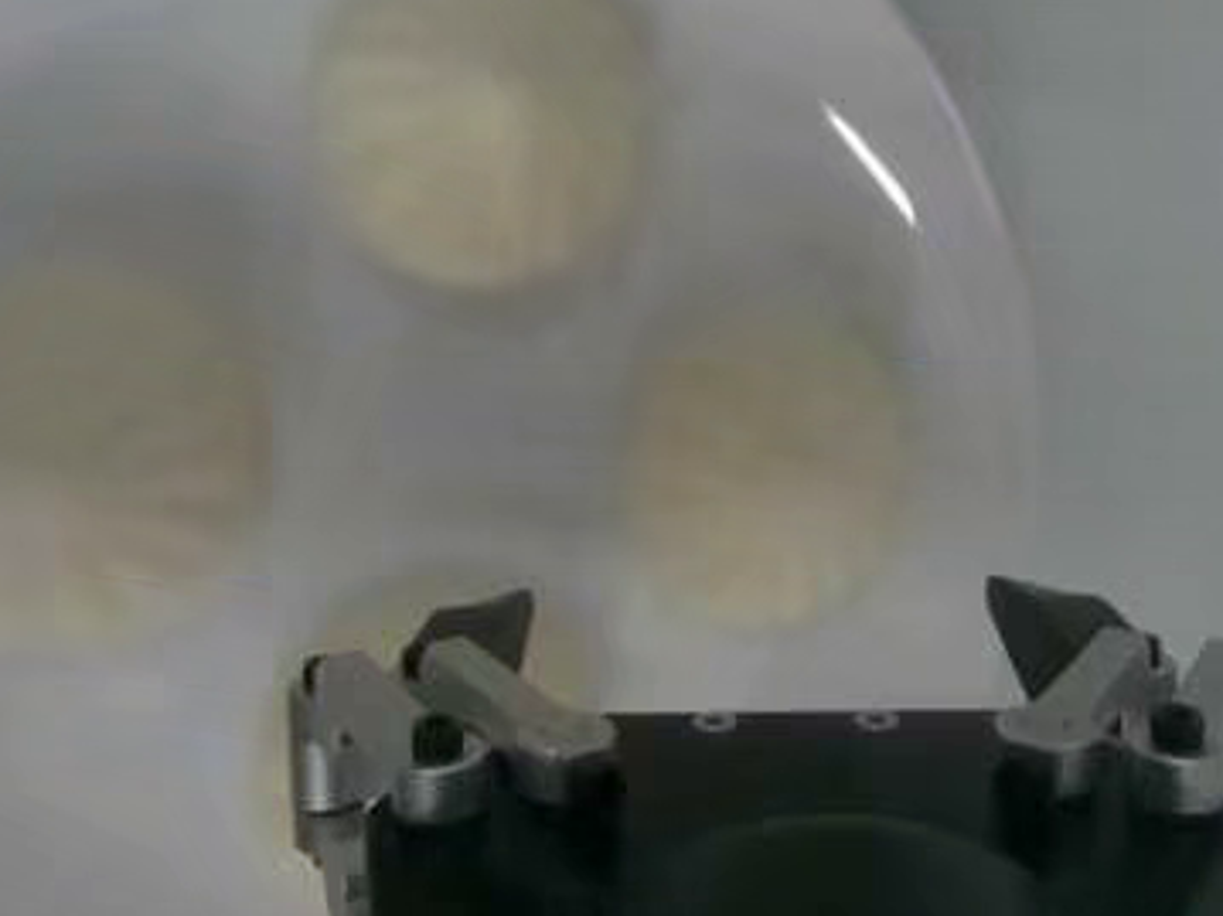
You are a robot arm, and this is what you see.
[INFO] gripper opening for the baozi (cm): 8
